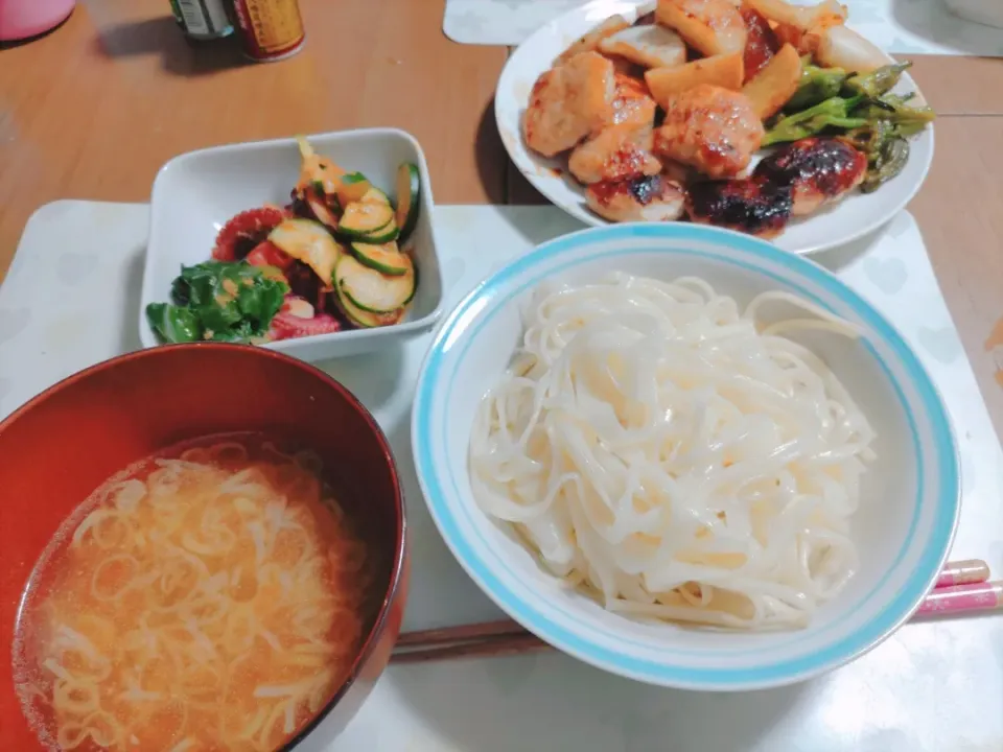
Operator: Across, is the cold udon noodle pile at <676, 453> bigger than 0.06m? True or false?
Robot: true
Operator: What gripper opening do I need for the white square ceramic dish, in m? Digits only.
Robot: 0.112
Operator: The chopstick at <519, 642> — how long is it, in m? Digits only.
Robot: 0.186
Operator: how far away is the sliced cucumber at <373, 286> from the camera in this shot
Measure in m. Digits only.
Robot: 0.345
